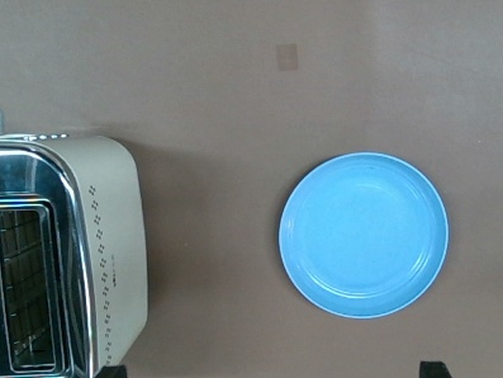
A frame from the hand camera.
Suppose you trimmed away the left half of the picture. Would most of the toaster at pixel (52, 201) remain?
no
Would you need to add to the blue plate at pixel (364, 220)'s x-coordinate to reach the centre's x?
no
